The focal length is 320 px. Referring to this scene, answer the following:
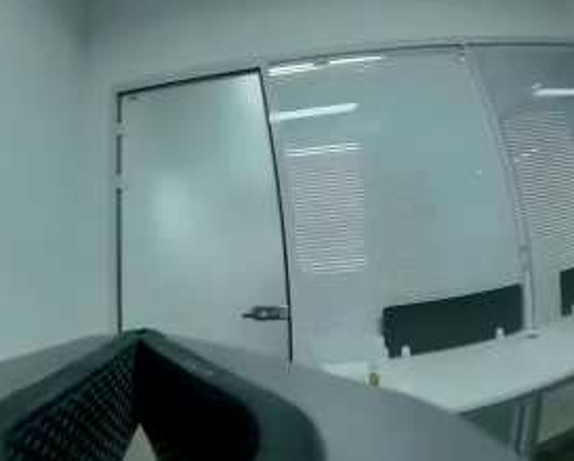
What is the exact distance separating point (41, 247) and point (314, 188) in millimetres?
1399

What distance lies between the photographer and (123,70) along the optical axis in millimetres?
1622

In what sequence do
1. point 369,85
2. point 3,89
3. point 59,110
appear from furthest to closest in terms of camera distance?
point 369,85 → point 59,110 → point 3,89

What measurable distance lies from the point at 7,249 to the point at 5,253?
0.072ft

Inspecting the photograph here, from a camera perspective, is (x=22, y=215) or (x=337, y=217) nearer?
(x=22, y=215)

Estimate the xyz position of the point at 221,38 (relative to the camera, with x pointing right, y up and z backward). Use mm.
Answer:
(-316, 1149, -1707)

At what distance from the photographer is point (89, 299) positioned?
1.499 metres

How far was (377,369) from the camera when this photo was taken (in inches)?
57.50

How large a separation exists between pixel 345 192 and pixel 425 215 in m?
0.436

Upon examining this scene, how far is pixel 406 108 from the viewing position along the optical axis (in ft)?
5.872

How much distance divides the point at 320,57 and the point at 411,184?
0.844 m

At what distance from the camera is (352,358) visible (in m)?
1.653

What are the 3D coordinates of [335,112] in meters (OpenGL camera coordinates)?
(0.288, 0.619, -1.746)

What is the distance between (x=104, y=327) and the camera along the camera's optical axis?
4.922 feet

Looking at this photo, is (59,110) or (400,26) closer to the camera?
(59,110)

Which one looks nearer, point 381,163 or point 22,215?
point 22,215

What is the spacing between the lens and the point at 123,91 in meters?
1.617

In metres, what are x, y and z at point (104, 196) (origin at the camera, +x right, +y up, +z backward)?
(-0.989, 0.166, -1.550)

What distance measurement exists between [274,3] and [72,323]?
227.1 centimetres

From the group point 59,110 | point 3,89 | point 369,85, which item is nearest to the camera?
point 3,89

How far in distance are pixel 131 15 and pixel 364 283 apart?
2.169m

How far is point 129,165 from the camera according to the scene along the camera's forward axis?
1.611 meters

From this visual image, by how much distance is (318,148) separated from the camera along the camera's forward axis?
1.718 meters
